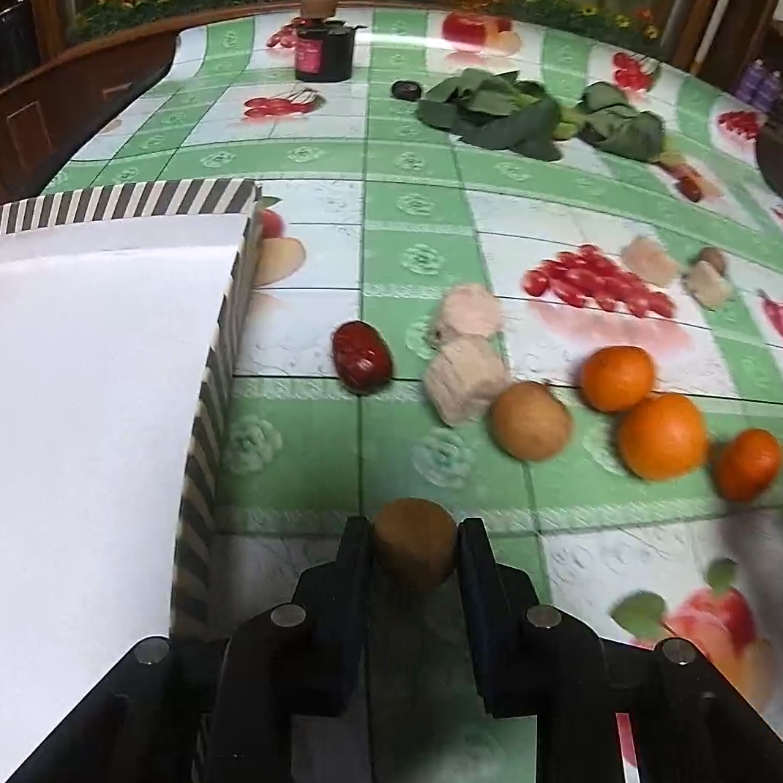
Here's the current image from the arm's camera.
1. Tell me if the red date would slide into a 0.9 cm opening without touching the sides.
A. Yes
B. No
B.
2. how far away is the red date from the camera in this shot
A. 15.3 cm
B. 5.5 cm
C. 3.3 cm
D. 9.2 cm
A.
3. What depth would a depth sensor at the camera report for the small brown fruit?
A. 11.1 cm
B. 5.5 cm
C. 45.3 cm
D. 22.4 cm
A.
